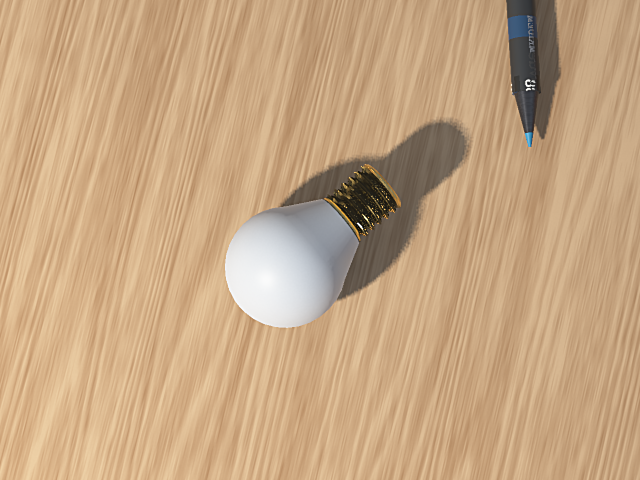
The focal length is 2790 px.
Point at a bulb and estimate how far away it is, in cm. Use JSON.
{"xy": [304, 251], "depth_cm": 122.0}
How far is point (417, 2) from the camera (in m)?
1.294
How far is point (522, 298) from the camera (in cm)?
127.4
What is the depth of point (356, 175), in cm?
125.3
